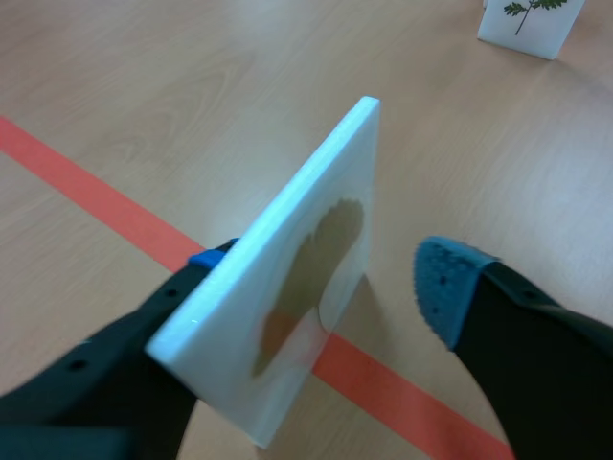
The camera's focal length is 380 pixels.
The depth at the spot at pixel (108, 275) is 7.5 inches.
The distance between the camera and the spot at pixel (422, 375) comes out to 6.1 inches.
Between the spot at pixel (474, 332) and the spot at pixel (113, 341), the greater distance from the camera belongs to the spot at pixel (474, 332).
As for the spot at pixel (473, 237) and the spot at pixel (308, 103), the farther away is the spot at pixel (308, 103).
